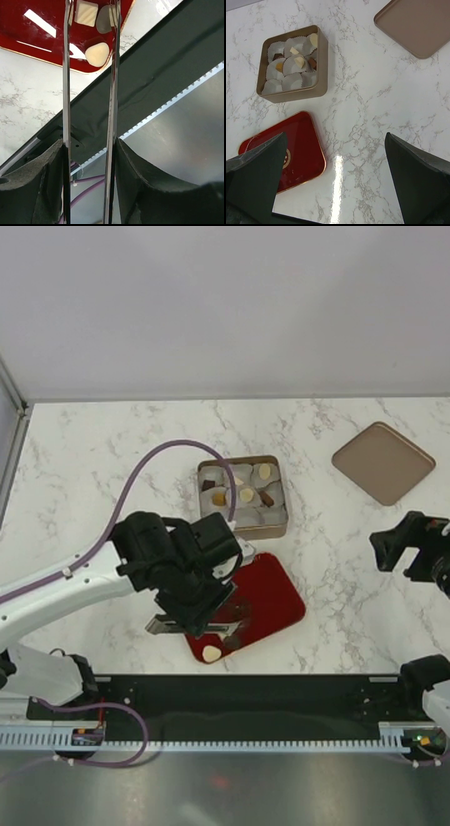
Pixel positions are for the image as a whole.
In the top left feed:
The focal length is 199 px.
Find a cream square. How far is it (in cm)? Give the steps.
Position in the image: (87, 13)
Opposite edges: (75, 10), (96, 15)
Span in the image = sqrt((96 - 75)**2 + (15 - 10)**2) = 22 px
True span ~ 2.7 cm
Distance = focal length * true span / span in the image = 199 * 2.7 / 22 = 24.4 cm
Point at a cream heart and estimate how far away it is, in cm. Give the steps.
Position in the image: (98, 53)
Opposite edges: (87, 60), (109, 51)
Span in the image = sqrt((109 - 87)**2 + (60 - 51)**2) = 24 px
True span ~ 3.2 cm
Distance = focal length * true span / span in the image = 199 * 3.2 / 24 = 26.5 cm
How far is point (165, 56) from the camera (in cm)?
29.9
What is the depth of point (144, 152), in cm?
42.4
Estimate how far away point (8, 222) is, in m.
0.053
